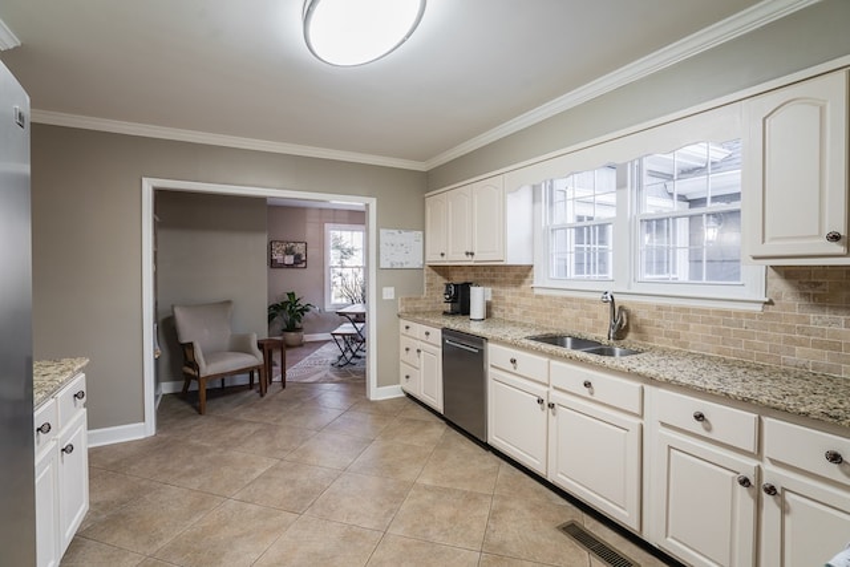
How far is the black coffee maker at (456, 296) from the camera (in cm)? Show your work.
Edges: (457, 282), (457, 315)
Actual size: about 32.1 cm
Size in the image = 315 - 282 = 33 px
Focal length: about 420 px
Depth = focal length * actual size / size in the image = 420 * 32.1 / 33 = 408.5 cm
